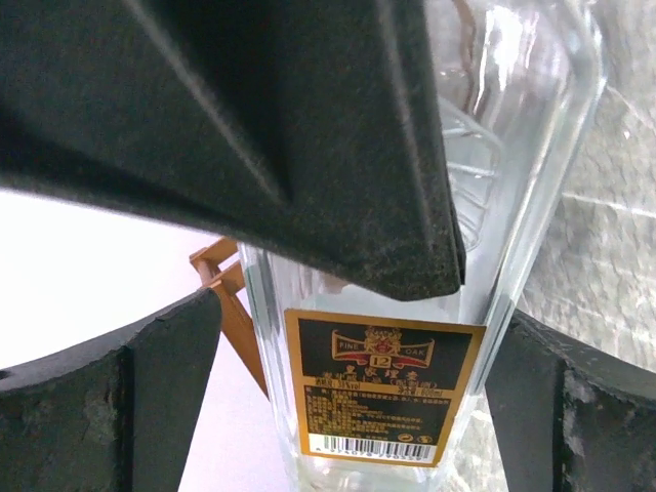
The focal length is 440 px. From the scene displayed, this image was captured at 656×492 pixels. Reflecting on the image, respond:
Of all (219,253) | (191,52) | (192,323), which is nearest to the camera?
(191,52)

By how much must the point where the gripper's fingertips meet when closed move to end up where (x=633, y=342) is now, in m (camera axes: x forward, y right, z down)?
(0.110, 0.185, 0.042)

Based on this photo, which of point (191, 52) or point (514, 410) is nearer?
point (191, 52)

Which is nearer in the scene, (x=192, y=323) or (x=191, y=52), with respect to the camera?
(x=191, y=52)

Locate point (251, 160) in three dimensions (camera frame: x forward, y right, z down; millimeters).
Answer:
(63, -10, -12)

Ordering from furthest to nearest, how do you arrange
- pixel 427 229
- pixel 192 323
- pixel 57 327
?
pixel 57 327 → pixel 192 323 → pixel 427 229

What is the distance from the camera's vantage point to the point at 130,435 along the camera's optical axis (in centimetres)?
9.6

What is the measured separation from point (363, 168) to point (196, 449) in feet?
2.035

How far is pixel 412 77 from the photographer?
55 millimetres

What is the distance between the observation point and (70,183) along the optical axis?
0.060 metres

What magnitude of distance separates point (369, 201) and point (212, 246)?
15.86 inches

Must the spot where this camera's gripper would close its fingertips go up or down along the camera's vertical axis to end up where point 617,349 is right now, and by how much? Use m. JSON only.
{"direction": "down", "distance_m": 0.048}

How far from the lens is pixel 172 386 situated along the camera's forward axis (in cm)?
11.6

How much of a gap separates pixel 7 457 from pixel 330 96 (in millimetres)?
67

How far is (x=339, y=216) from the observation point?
0.070 metres

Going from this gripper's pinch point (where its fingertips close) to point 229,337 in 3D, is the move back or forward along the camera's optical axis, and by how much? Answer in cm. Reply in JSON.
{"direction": "forward", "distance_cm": 22.0}

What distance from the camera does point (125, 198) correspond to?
6.3 centimetres

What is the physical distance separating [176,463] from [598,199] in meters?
0.310

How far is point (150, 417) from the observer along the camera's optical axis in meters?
0.104

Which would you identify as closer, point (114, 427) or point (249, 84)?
point (249, 84)

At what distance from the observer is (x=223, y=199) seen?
0.066 m

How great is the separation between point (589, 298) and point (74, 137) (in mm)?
323

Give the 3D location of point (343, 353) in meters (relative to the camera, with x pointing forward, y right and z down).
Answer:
(0.114, 0.004, 0.028)

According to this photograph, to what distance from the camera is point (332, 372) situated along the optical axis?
0.118 m

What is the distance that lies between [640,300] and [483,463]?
0.616 feet

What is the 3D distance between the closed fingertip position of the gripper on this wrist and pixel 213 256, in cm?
32.6

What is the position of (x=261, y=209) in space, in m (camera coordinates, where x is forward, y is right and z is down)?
(0.068, -0.010, -0.005)
